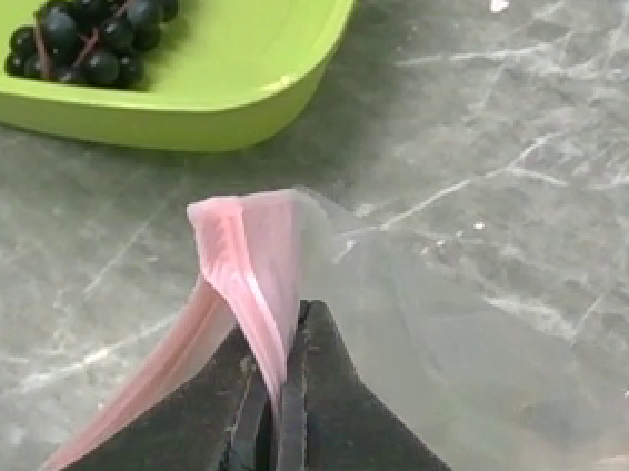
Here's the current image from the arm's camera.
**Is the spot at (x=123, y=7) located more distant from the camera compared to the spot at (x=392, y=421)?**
Yes

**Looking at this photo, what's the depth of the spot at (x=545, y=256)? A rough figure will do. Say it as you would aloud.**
Forty-five centimetres

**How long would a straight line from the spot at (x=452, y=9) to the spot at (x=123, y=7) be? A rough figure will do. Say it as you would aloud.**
Eighteen centimetres

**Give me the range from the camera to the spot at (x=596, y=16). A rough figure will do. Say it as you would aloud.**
Fifty-two centimetres

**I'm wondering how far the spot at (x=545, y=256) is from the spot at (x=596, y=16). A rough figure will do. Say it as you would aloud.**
Fifteen centimetres

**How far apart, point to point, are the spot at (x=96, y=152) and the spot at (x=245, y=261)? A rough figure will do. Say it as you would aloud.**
Thirty-nine centimetres

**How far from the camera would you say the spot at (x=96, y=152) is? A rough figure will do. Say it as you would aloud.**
Forty-nine centimetres

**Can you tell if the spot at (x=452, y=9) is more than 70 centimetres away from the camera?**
No

